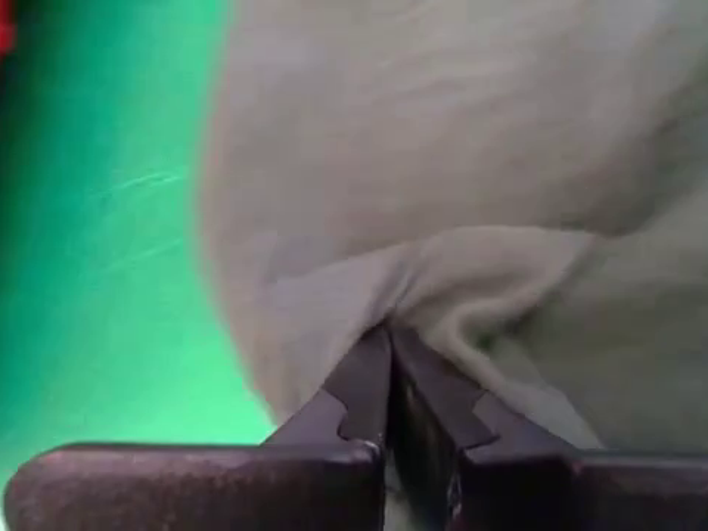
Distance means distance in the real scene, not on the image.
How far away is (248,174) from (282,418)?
65 mm

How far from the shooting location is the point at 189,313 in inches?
5.34

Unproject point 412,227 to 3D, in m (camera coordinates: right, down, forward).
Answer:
(0.014, -0.009, 0.114)

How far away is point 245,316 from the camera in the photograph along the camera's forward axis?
0.127m

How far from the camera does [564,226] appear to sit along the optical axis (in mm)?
105

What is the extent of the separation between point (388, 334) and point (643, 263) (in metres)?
0.053

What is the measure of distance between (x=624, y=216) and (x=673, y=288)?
0.017m

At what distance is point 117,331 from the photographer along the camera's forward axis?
143mm

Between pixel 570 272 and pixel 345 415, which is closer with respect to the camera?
pixel 345 415

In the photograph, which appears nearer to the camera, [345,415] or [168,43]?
[345,415]

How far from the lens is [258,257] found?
0.418 ft

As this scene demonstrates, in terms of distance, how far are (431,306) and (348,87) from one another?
0.059 meters

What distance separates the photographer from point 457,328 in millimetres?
103

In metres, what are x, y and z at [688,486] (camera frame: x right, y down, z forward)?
(0.024, 0.016, 0.035)

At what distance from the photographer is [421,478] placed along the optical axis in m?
0.076

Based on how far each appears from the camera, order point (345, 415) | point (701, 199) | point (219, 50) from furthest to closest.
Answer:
point (219, 50) > point (701, 199) > point (345, 415)

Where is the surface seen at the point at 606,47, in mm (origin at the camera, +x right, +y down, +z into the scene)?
(53, -46, 103)

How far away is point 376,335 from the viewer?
3.98 inches

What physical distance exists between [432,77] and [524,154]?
0.029 metres

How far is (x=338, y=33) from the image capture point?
12.4 centimetres

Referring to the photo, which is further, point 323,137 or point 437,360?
point 323,137

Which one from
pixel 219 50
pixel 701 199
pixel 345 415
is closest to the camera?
pixel 345 415

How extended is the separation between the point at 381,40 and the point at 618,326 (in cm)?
8.6
